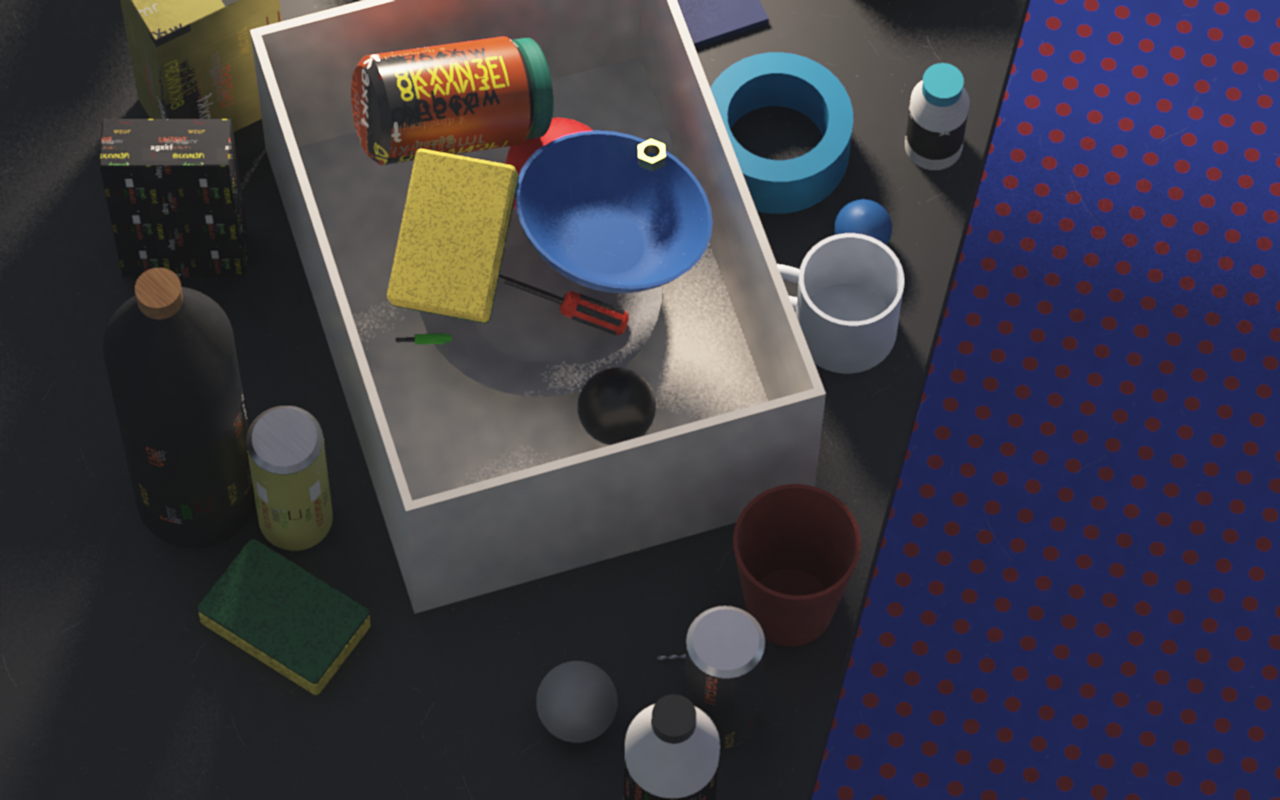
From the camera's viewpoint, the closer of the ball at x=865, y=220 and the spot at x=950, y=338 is the ball at x=865, y=220.
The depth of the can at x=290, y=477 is 9.4 ft.
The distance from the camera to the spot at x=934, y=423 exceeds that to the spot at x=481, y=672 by 3.3 ft.
